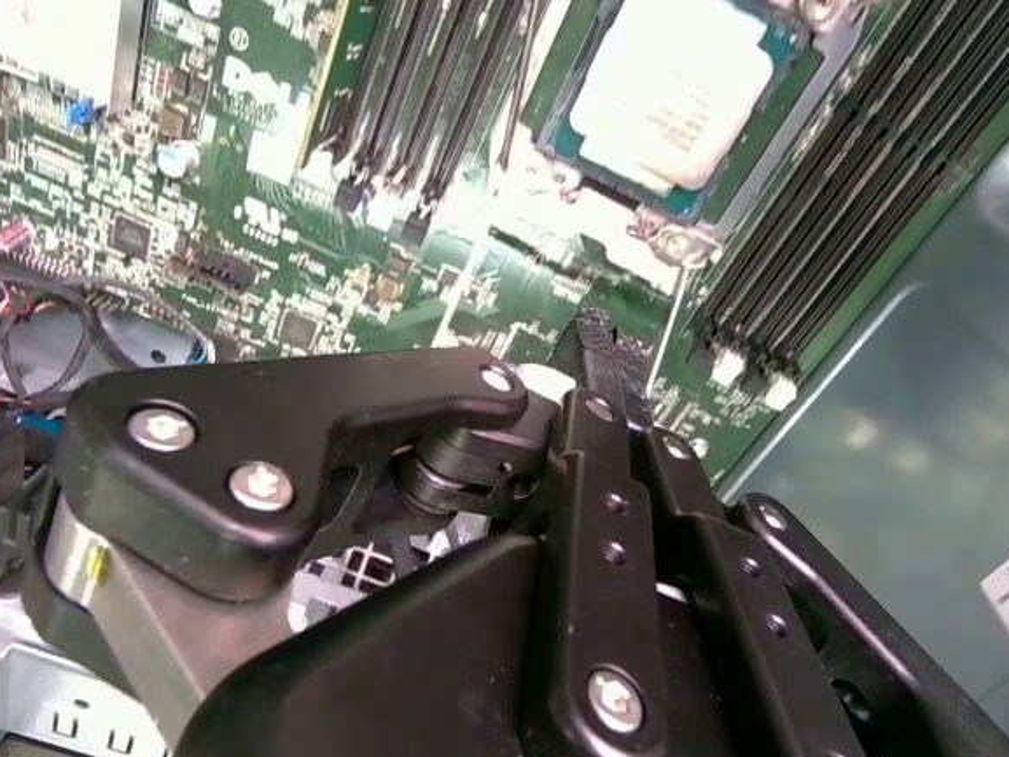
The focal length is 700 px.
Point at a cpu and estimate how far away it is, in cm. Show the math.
Pixel: (674, 97)
Opposite edges: (600, 50), (741, 127)
Size in pixels = √((741 - 600)² + (127 - 50)²) = 161 px
Actual size ≈ 4.3 cm
Distance from the camera = focal length · actual size / size in pixels = 700 · 4.3 / 161 = 18.7 cm
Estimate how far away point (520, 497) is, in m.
0.115
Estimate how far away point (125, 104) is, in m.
0.195
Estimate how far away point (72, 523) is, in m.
0.070
